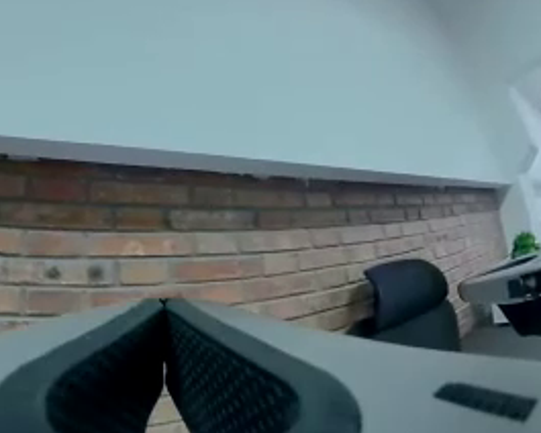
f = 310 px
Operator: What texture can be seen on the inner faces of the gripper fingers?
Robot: They have a dark, textured pattern of small repeated bumps or cells.
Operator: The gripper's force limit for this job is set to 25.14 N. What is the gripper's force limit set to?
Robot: 25.14 N
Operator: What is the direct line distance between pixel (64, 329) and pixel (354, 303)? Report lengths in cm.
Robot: 99.2
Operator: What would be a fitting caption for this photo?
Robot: A robot gripper's view of an office corner with exposed brickwork.
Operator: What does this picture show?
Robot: Dark textured gripper fingers sit at the bottom edge before a pale surface, with a dark chair, a brick wall and a plain pale wall section above it in the background.
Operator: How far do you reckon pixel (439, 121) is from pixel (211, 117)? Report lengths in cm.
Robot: 124.5
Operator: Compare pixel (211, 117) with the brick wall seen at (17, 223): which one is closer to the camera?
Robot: brick wall seen at (17, 223)
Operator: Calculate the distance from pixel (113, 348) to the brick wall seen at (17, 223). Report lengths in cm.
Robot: 58.3
